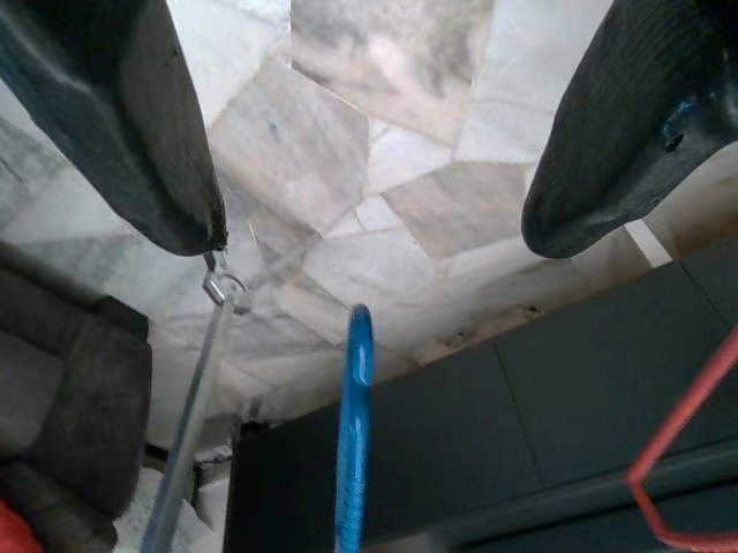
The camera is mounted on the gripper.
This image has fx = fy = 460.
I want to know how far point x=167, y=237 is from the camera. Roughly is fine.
0.08 metres
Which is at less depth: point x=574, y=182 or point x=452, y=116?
point x=574, y=182
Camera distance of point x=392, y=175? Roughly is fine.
0.88 metres
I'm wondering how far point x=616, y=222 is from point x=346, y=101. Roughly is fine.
0.76 metres
